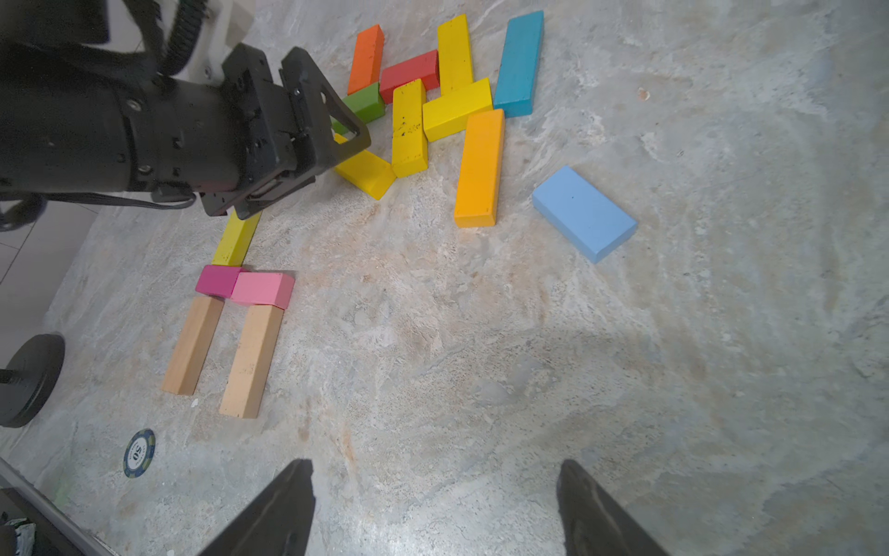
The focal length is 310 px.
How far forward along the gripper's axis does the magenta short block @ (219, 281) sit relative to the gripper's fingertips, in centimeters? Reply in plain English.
To be level with the magenta short block @ (219, 281), the gripper must still advance 22.8 centimeters.
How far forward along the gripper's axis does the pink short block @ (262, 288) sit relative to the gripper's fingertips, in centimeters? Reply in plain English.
To be level with the pink short block @ (262, 288), the gripper must still advance 19.8 centimeters.
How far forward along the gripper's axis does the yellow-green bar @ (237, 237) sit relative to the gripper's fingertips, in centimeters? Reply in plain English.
To be level with the yellow-green bar @ (237, 237), the gripper must still advance 25.7 centimeters.
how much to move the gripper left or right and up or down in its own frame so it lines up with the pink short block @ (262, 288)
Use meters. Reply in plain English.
Aligning the claw with the pink short block @ (262, 288) in the gripper frame takes 0.159 meters to the left and 0.038 meters down.
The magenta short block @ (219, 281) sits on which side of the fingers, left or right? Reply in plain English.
Relative to the end effector, the magenta short block @ (219, 281) falls on the left.
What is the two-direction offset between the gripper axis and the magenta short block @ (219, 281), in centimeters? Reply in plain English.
In the tool frame, pointing the fingers straight at the magenta short block @ (219, 281) calls for a shift of 22.0 centimeters to the left and 4.4 centimeters down.
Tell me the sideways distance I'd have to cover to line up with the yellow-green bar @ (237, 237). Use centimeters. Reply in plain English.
For the fingers to line up with the yellow-green bar @ (237, 237), the hand should shift 20.8 centimeters to the left.
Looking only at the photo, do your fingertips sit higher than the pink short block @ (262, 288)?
No.
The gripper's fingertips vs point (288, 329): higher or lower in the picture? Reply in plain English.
In the picture, the gripper's fingertips appear lower than point (288, 329).
